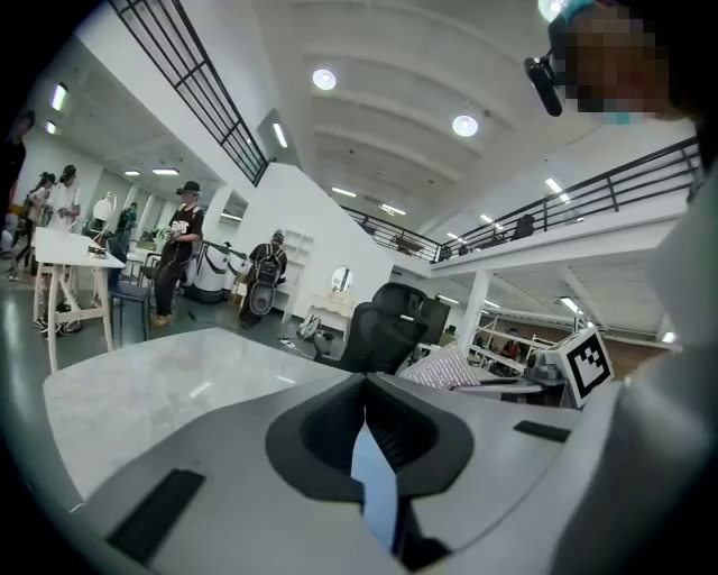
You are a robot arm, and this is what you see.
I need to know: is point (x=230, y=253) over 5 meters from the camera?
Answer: Nope.
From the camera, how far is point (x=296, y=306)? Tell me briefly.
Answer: 3.40 meters from the camera.
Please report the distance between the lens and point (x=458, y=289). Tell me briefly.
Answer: It's 4.93 meters away.
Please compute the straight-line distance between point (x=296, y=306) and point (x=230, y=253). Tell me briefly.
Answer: approx 1.74 meters
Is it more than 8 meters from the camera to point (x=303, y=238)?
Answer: Nope.
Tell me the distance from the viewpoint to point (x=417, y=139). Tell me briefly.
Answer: Looks like 3.30 meters.
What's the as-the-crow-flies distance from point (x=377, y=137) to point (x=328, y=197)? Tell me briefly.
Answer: Looks like 2.20 meters.
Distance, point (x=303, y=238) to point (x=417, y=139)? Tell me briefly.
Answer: About 3.78 meters apart.
